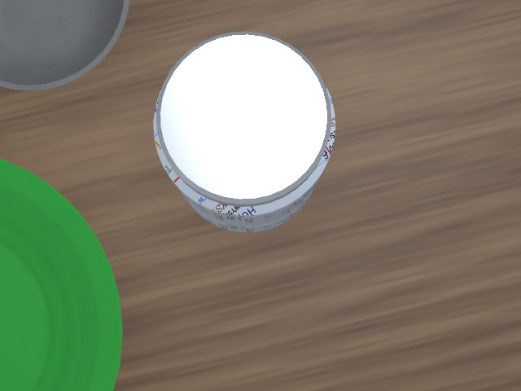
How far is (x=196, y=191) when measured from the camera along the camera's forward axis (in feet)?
1.29

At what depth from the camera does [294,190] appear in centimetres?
39.6

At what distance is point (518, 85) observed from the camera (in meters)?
0.53

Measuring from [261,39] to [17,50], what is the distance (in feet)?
0.62

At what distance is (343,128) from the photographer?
52.3cm

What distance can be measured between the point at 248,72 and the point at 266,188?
0.05 meters

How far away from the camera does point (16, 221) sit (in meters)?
0.51

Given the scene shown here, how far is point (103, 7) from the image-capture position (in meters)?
0.52

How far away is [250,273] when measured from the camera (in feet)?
1.69

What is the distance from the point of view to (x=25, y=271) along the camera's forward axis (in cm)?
51.0

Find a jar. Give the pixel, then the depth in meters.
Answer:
[244, 129], 0.388 meters

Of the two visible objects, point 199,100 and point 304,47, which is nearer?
point 199,100

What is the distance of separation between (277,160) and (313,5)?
0.569ft

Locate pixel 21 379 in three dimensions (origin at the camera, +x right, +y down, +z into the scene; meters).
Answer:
(-0.129, 0.099, 0.504)

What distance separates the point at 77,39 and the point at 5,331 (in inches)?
6.58

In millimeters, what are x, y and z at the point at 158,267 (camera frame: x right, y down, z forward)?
(-57, 40, 514)

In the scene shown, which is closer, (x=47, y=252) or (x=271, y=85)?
(x=271, y=85)

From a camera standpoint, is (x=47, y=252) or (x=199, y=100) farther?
(x=47, y=252)
